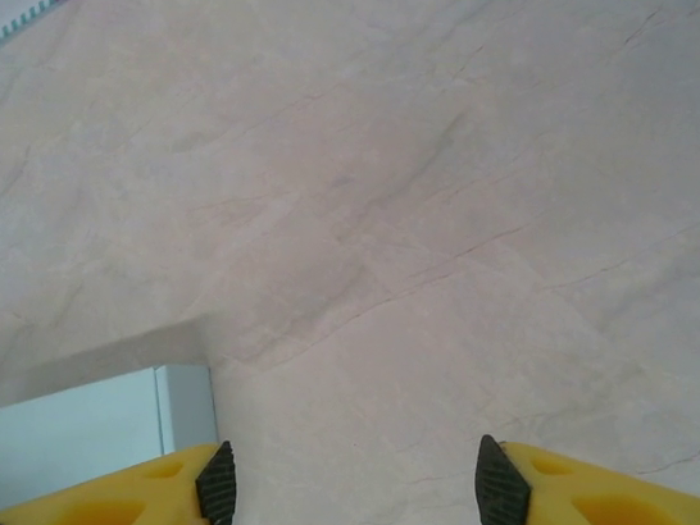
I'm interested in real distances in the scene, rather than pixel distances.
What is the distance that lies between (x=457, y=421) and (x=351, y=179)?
14.2 cm

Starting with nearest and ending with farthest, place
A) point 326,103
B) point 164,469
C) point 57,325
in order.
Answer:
point 164,469 → point 326,103 → point 57,325

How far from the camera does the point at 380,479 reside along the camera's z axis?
0.247 m

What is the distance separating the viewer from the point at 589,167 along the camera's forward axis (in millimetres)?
240

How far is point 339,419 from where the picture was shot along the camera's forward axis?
262 mm

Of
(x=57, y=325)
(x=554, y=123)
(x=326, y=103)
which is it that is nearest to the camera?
(x=554, y=123)

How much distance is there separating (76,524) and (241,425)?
226mm

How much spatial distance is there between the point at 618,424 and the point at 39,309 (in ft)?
1.251

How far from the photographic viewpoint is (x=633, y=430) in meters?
0.211

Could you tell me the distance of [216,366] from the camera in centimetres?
29.9

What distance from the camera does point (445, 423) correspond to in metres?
0.241

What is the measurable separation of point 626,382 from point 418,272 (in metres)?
0.107

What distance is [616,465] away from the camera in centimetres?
21.0

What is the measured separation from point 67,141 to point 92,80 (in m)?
0.052

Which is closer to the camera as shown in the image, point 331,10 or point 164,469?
point 164,469

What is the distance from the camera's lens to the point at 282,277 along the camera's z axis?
293 mm

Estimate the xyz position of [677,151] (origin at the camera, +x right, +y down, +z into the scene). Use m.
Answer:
(0.147, -0.050, 0.227)

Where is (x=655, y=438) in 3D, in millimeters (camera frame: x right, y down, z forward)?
(128, 74, 207)

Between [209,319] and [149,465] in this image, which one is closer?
[149,465]

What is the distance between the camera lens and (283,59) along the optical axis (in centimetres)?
32.5

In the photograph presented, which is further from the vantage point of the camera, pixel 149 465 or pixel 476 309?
pixel 476 309

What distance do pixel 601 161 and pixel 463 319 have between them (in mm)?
99

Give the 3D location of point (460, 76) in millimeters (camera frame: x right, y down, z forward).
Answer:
(60, -101, 275)
